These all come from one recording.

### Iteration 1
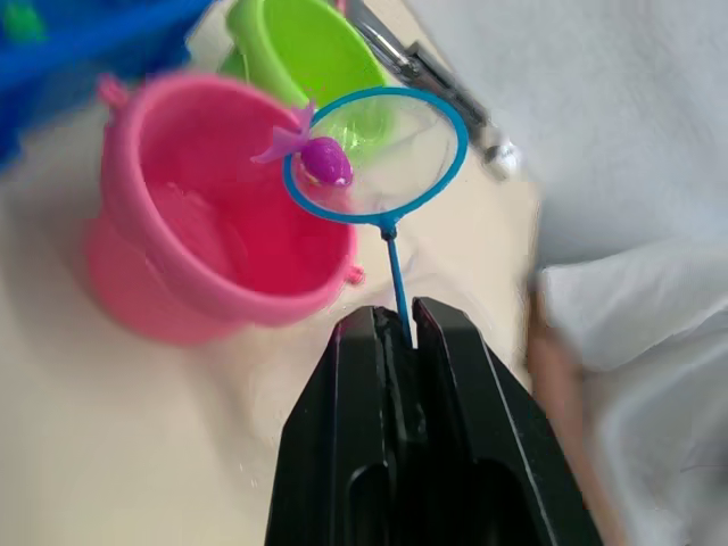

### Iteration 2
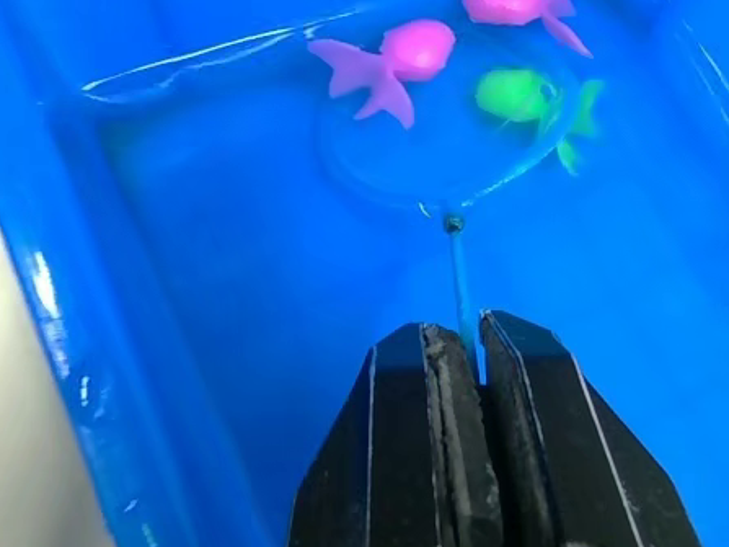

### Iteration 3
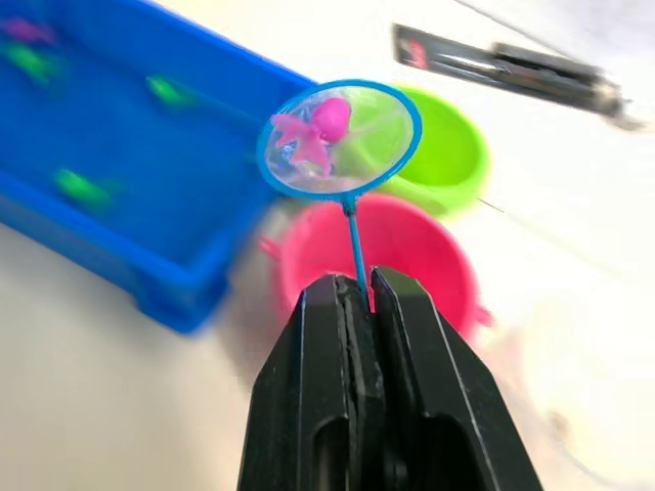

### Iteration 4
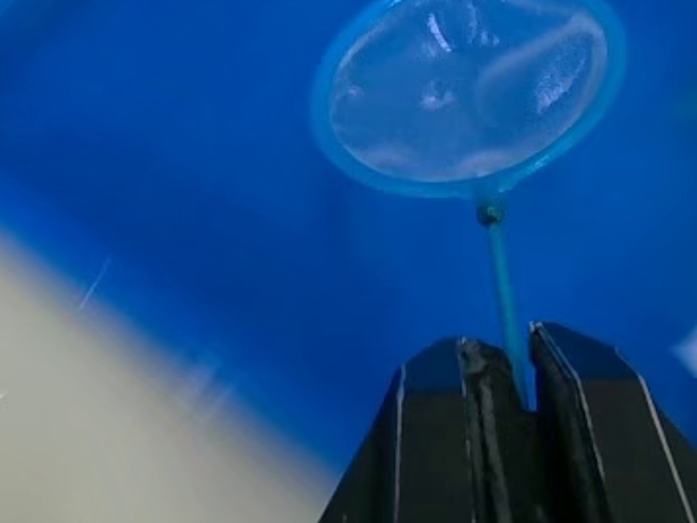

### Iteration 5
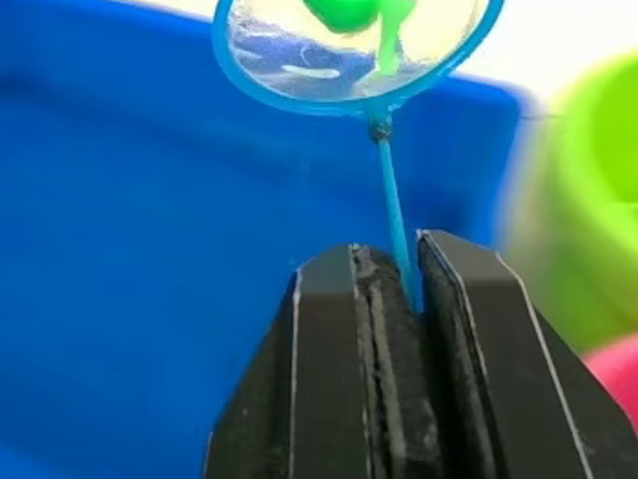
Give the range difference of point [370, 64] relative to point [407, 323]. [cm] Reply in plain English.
The camera's distance to point [370, 64] is greater than its distance to point [407, 323] by 10.2 centimeters.

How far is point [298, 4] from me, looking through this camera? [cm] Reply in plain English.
From the look of it, point [298, 4] is 19.1 centimeters from the camera.

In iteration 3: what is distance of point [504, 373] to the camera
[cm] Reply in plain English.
From the look of it, point [504, 373] is 28.7 centimeters from the camera.

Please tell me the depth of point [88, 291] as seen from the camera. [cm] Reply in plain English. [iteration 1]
Point [88, 291] appears at a camera distance of 20.8 centimeters.

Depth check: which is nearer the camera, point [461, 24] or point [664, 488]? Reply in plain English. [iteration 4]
Looking at point [461, 24] and point [664, 488], what sits nearer the lens is point [664, 488].

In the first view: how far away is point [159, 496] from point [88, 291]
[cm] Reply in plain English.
Measured in 3D, the distance from point [88, 291] to point [159, 496] is 10.0 centimeters.

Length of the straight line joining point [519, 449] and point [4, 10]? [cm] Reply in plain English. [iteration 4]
The 3D distance between point [519, 449] and point [4, 10] comes to 26.5 centimeters.

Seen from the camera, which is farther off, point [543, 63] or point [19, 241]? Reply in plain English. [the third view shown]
In terms of distance to the camera, between point [543, 63] and point [19, 241] the larger belongs to point [543, 63].

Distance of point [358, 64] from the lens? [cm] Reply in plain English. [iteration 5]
The distance between the camera and point [358, 64] comes out to 17.8 centimeters.

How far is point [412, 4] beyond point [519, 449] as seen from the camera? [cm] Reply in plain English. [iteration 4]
With point [519, 449] set to zero depth, point [412, 4] sits at 13.1 centimeters.

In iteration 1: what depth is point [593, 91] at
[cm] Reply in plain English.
Point [593, 91] lies at roughly 69.7 centimeters from the camera.

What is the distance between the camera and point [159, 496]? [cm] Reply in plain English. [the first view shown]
The photo places point [159, 496] at a depth of 19.7 centimeters.

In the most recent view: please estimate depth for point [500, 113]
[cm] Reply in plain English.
From where the picture was taken, point [500, 113] is about 25.3 centimeters away.

